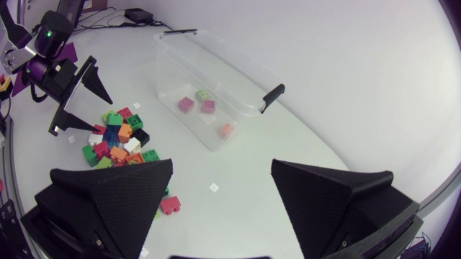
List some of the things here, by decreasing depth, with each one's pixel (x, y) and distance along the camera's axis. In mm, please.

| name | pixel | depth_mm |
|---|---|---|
| clear plastic bin | [240, 87] | 428 |
| pink toy brick | [186, 104] | 350 |
| red toy brick | [125, 113] | 336 |
| green toy brick | [135, 121] | 336 |
| pink toy brick | [225, 131] | 308 |
| pink toy brick | [208, 106] | 304 |
| green toy brick | [201, 95] | 299 |
| green toy brick | [150, 155] | 295 |
| orange toy brick | [124, 132] | 293 |
| green toy brick | [116, 119] | 285 |
| orange toy brick | [137, 157] | 284 |
| white toy brick | [132, 146] | 281 |
| pink toy brick | [101, 129] | 273 |
| orange toy brick | [118, 155] | 256 |
| white toy brick | [94, 139] | 252 |
| pink toy brick | [101, 150] | 247 |
| pink toy brick | [168, 205] | 236 |
| green toy brick | [105, 162] | 235 |
| green toy brick | [89, 155] | 229 |

